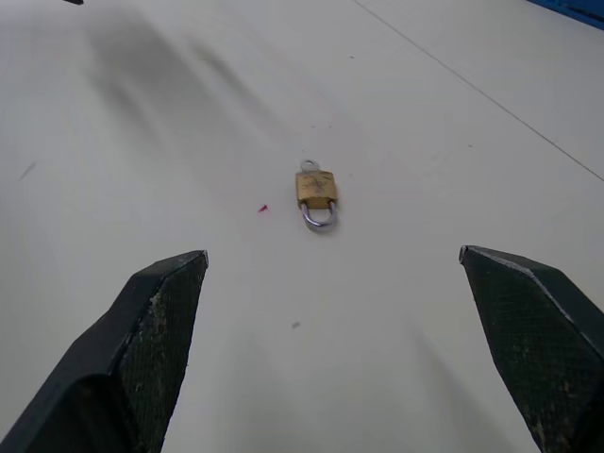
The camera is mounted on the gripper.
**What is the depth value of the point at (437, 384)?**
129 millimeters

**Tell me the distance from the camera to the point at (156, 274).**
78 millimeters

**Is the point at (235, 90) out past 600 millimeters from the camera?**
No

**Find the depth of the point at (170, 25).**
344 millimeters

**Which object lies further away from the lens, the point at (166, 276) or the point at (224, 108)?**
The point at (224, 108)

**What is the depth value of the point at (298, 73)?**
312 millimeters

